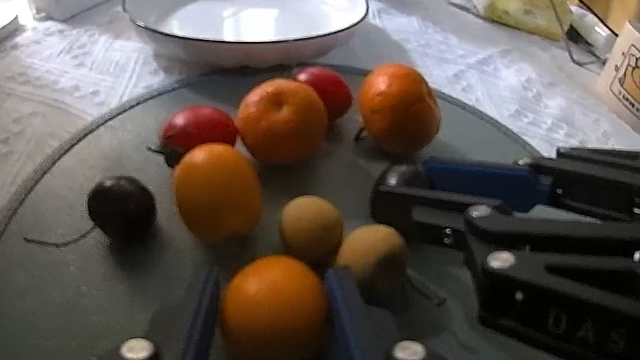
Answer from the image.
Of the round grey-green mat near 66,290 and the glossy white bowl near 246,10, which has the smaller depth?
Going with the round grey-green mat.
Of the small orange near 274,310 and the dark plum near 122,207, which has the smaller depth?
Going with the small orange.
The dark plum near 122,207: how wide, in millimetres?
Just about 29 millimetres.
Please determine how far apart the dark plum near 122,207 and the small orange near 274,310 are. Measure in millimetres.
My estimate is 68 millimetres.
